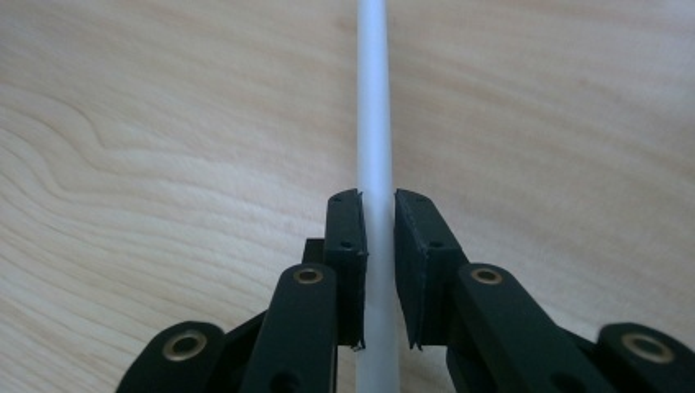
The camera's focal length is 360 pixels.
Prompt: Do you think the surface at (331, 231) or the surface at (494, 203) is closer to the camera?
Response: surface at (331, 231)

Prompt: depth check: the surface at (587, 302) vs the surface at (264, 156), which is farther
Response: surface at (264, 156)

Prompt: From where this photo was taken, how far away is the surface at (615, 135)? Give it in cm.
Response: 14

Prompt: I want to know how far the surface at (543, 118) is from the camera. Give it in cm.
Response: 14

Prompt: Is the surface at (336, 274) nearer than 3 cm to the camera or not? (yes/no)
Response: no

